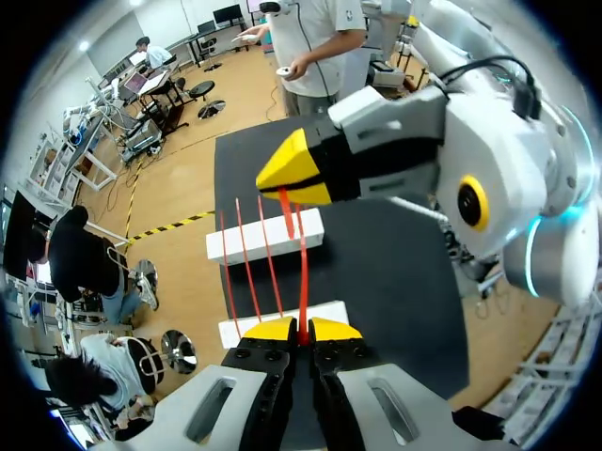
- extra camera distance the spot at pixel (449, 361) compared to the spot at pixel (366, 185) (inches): 10.8
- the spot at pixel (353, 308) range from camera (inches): 19.0
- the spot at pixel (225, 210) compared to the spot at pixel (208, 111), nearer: spot at pixel (225, 210)
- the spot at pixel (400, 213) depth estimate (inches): 22.1
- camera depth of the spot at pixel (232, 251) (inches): 17.0
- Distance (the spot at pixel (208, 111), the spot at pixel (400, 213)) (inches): 93.7
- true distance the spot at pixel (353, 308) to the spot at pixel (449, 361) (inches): 15.4
